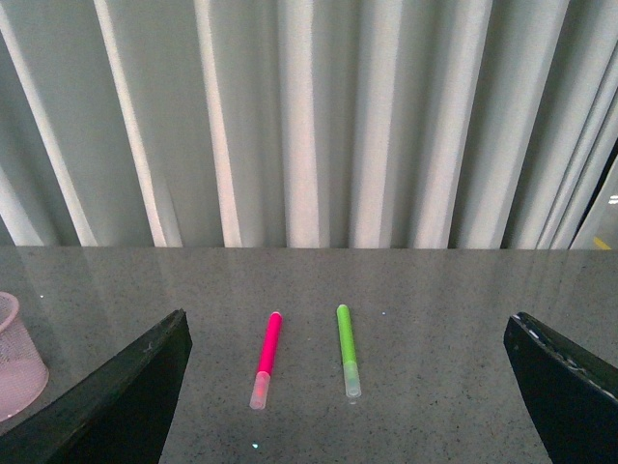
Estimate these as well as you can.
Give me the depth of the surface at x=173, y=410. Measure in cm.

The surface at x=173, y=410 sits about 9.1 centimetres away.

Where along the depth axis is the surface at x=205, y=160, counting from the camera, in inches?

That's 24.6 inches.

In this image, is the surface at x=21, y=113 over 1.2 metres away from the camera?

No

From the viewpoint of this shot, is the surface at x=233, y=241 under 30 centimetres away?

No

